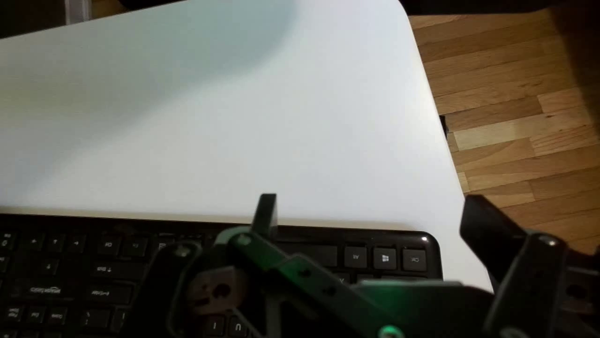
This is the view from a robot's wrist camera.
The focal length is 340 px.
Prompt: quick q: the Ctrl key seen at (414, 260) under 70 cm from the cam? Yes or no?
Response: yes

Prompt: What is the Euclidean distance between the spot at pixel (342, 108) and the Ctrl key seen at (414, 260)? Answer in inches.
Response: ~6.0 in

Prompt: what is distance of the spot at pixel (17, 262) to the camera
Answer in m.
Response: ~0.299 m

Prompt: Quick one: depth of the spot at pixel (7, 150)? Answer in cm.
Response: ~34.6 cm

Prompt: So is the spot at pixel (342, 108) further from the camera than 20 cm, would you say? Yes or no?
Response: yes

